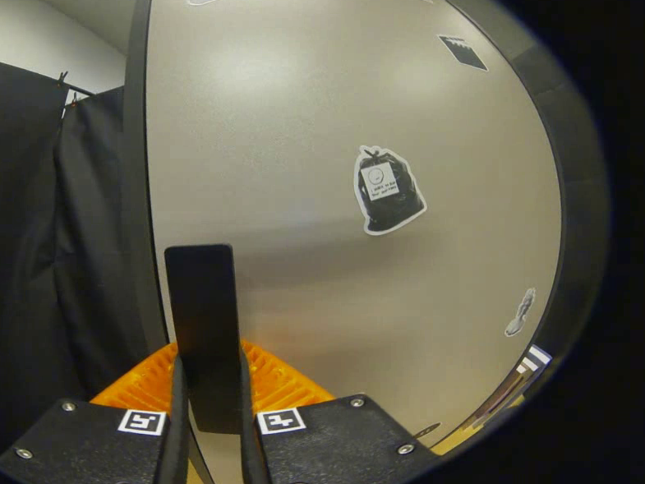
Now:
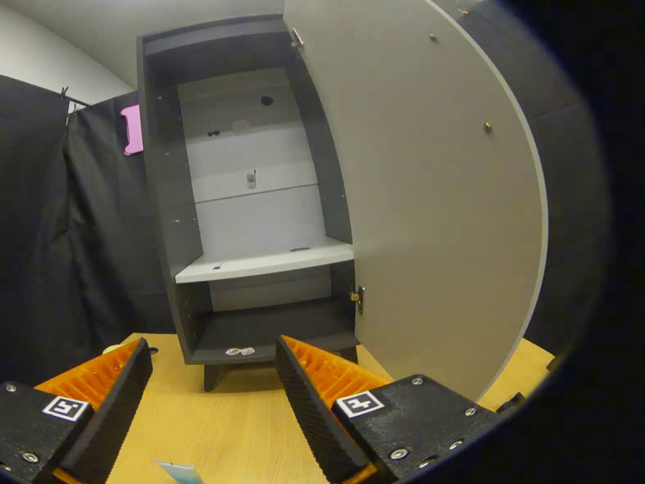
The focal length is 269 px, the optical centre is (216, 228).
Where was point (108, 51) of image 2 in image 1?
[125, 37]
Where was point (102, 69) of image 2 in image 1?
[113, 51]
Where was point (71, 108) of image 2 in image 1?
[70, 97]
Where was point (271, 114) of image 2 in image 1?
hidden
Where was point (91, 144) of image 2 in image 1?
[89, 146]
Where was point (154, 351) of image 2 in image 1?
hidden
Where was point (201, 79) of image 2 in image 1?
hidden
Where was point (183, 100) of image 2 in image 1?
hidden
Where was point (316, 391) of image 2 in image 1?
on the gripper
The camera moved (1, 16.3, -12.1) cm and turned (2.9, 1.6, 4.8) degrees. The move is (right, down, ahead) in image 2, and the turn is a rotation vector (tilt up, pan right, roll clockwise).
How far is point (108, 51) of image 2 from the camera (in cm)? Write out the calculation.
In image 1: (125, 37)
Lens distortion: too large to triangulate
Depth: about 202.6 cm
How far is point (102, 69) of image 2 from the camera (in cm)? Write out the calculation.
In image 1: (113, 51)
Lens distortion: too large to triangulate
Depth: about 221.4 cm
